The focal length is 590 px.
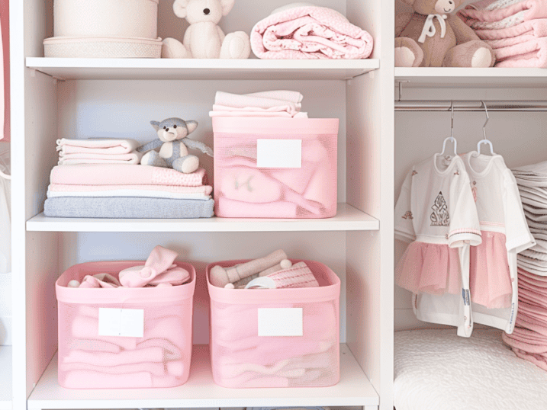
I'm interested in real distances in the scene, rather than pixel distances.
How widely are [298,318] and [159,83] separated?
761mm

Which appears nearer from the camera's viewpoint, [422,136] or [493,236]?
[493,236]

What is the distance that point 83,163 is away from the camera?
4.58 ft

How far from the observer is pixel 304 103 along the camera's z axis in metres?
1.67

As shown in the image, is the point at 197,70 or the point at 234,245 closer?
the point at 197,70

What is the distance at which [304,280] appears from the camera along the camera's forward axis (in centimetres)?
142

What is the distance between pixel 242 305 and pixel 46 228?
460 millimetres

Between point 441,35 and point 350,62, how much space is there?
0.32m

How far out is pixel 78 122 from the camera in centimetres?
162

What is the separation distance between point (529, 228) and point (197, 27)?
942 millimetres

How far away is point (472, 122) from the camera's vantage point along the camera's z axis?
5.64 feet

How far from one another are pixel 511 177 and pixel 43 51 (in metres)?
1.14

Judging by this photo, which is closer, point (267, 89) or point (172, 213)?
point (172, 213)

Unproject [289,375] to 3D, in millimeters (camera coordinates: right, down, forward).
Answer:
(36, 387, 1343)

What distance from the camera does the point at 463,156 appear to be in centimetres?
153

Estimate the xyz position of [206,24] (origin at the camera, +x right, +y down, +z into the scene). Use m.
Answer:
(-0.16, -0.44, 1.44)

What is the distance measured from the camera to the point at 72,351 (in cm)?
132

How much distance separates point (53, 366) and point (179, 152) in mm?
627

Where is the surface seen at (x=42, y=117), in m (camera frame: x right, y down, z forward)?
(-0.56, -0.21, 1.42)

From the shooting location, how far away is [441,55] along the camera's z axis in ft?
4.90

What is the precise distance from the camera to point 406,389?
129 cm
